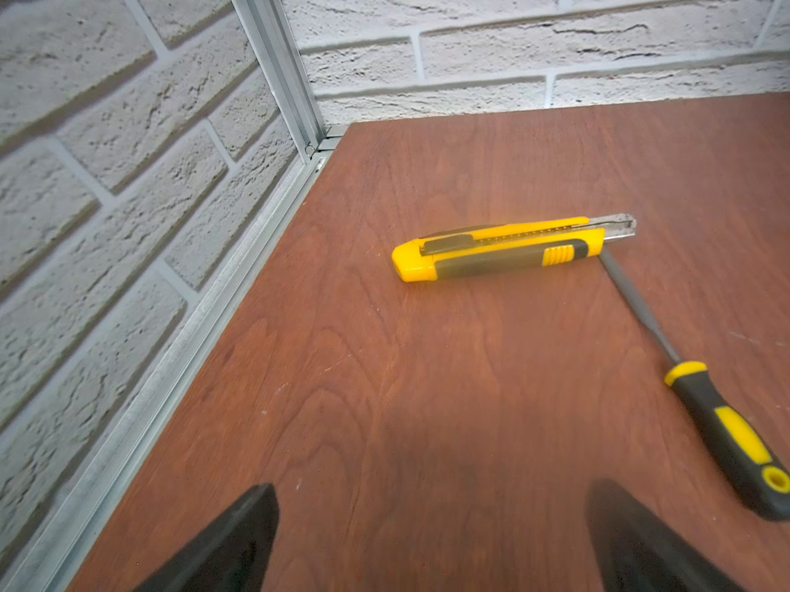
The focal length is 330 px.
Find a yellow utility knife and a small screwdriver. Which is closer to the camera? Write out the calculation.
Yellow utility knife: pixel (477, 249), depth ≈ 21.7 cm
Small screwdriver: pixel (770, 492), depth ≈ 12.1 cm
Compare the depths: 12.1 < 21.7
Closer to the camera: small screwdriver
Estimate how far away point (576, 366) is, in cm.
17.9
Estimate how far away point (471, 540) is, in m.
0.140
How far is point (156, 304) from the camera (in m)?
0.261
